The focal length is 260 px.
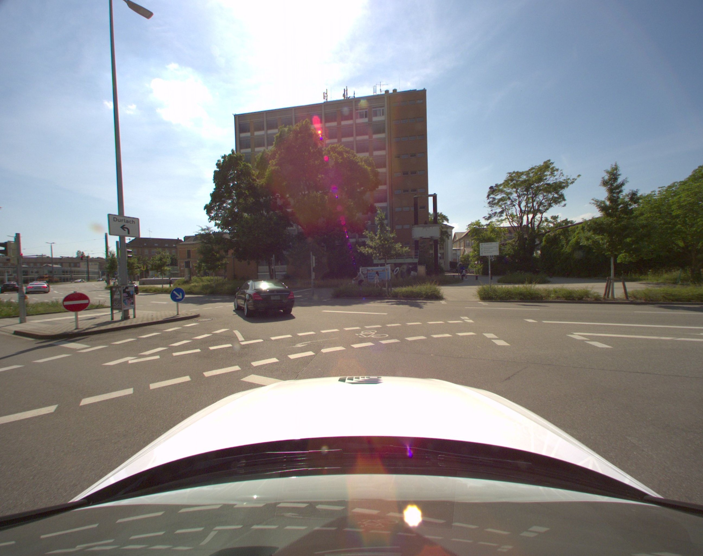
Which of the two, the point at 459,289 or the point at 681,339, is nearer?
the point at 681,339

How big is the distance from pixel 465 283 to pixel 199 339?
24127mm

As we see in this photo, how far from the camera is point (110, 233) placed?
944 centimetres

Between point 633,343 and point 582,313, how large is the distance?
4925 millimetres

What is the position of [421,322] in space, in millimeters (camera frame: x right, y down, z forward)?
(2123, 1477, 8549)

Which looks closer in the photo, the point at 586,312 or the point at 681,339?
the point at 681,339

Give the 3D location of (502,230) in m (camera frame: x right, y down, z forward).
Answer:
(27.73, -8.62, 49.80)

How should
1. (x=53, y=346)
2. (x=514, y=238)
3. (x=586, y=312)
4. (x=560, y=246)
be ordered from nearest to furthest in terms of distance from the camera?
(x=53, y=346) < (x=586, y=312) < (x=560, y=246) < (x=514, y=238)

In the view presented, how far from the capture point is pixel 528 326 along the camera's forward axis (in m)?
7.66

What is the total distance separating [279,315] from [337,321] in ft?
10.1

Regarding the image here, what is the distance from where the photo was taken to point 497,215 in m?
43.2

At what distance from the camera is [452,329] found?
7.32 meters

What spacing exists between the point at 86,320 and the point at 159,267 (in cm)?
2565

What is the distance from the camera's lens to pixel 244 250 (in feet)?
102

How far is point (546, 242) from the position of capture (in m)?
34.5

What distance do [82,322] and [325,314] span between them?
8587 millimetres

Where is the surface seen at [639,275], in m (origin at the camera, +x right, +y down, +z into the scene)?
(24.16, -0.05, 22.46)

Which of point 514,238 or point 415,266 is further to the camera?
point 514,238

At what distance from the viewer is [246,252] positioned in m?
33.5

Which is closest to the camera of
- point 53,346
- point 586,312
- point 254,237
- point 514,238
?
point 53,346

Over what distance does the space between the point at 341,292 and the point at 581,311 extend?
43.2 feet

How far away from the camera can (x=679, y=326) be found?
7.29 metres

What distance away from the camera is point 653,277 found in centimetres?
2250
